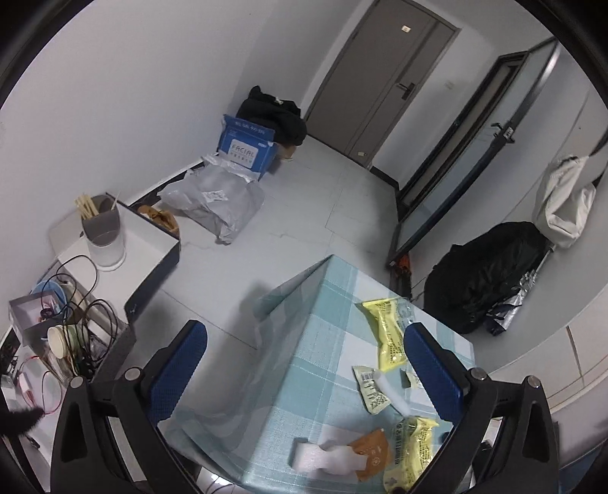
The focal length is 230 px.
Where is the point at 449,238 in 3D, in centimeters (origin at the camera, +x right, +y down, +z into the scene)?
(70.1, -10.4, 96.7)

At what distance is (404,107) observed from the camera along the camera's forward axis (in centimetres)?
176.1

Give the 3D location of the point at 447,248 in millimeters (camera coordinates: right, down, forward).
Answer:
(674, -53, 946)

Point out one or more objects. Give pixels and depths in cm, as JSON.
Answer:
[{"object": "light blue checked cloth", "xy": [315, 304], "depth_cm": 33.6}, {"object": "crumpled white tissue", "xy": [327, 454], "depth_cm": 19.0}, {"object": "grey plastic bag", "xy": [217, 201], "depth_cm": 80.2}, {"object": "small pale packet", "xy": [374, 388], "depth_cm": 26.8}, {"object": "black bag", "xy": [486, 274], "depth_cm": 49.8}, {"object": "brown packet", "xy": [374, 454], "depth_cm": 21.5}]

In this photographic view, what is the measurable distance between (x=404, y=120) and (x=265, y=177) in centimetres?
158.2

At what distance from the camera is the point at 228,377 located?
22.95 inches

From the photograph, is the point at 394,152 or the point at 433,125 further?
the point at 394,152

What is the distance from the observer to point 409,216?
149.2 centimetres

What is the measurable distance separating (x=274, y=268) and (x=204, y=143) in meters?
0.69

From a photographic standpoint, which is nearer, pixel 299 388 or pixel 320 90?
pixel 299 388

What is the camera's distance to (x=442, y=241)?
100.7 cm

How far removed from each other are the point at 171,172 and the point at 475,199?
1382mm

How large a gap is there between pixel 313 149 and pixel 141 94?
172.6cm

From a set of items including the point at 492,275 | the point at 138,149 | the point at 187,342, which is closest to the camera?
the point at 187,342

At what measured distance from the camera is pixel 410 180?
1.93 metres

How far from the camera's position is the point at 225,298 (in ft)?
2.42

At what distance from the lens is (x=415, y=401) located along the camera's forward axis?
0.971 ft

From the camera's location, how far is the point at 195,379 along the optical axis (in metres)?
0.54
